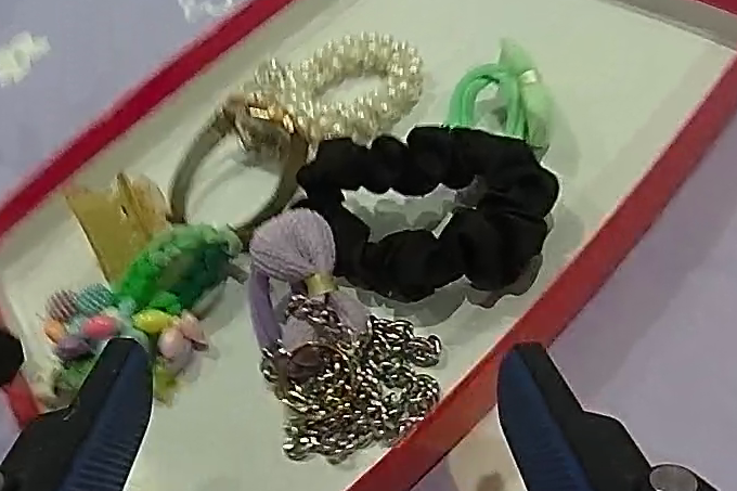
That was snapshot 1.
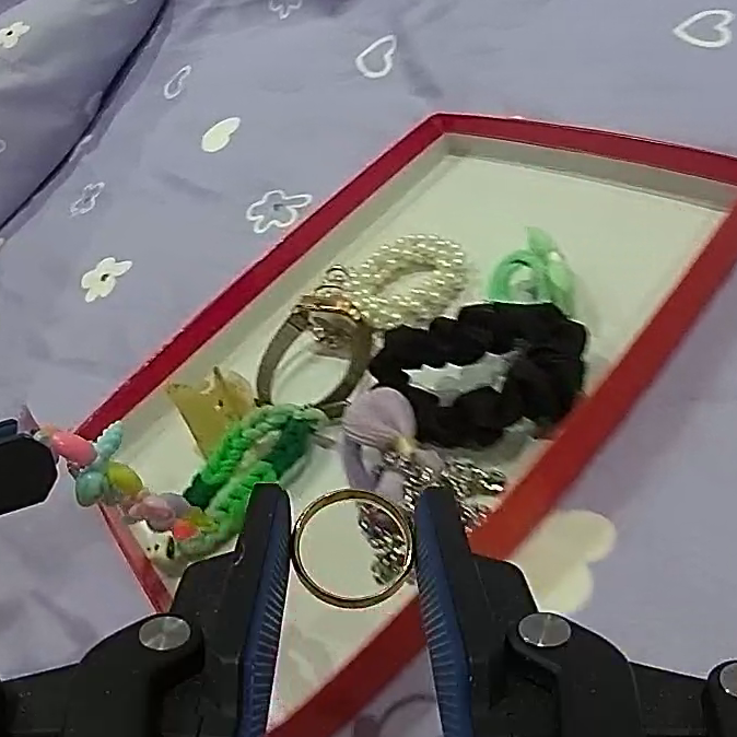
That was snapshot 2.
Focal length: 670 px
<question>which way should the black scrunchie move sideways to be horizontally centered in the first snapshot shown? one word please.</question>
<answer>left</answer>
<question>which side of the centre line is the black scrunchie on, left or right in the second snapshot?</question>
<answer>right</answer>
